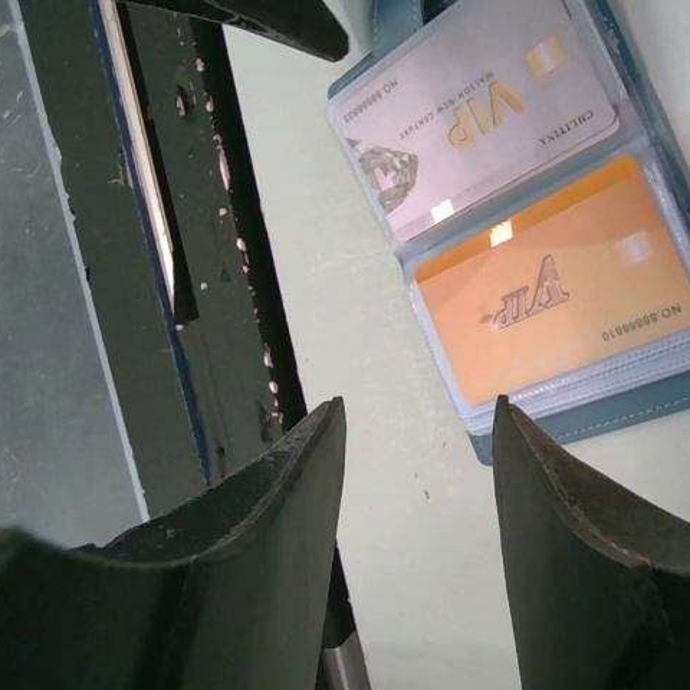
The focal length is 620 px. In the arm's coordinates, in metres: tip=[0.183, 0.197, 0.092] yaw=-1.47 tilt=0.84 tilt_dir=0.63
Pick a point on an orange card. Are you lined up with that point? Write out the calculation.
Orange card: pixel (559, 291)
Spot straight below the gripper: (522, 359)
Offset right in the picture ~ 0.013 m
Offset up in the picture ~ 0.025 m
Picture right, in the arm's axes = (cos(yaw), sin(yaw)) = (cos(-1.47), sin(-1.47)) = (0.101, -0.995)
Picture up, in the arm's axes = (-sin(yaw), cos(yaw)) = (0.995, 0.101)
Move = offset right * picture right + offset up * picture up = 0.013 * (0.101, -0.995) + 0.025 * (0.995, 0.101) = (0.026, -0.010) m
Goal = tip + move = (0.183, 0.197) + (0.026, -0.010) = (0.209, 0.187) m
Length of the move = sqrt(0.026**2 + (-0.010)**2) = 0.028 m
Lined up (within 0.02 m)? 0.028 >= 0.02, so no
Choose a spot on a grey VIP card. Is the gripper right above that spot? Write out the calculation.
Grey VIP card: pixel (479, 104)
Spot straight below the gripper: (522, 359)
Offset right in the picture ~ -0.016 m
Offset up in the picture ~ 0.084 m
Picture right, in the arm's axes = (cos(yaw), sin(yaw)) = (cos(-1.47), sin(-1.47)) = (0.101, -0.995)
Picture up, in the arm's axes = (-sin(yaw), cos(yaw)) = (0.995, 0.101)
Move = offset right * picture right + offset up * picture up = -0.016 * (0.101, -0.995) + 0.084 * (0.995, 0.101) = (0.082, 0.024) m
Goal = tip + move = (0.183, 0.197) + (0.082, 0.024) = (0.265, 0.221) m
Length of the move = sqrt(0.082**2 + 0.024**2) = 0.085 m
Lined up (within 0.02 m)? 0.085 >= 0.02, so no
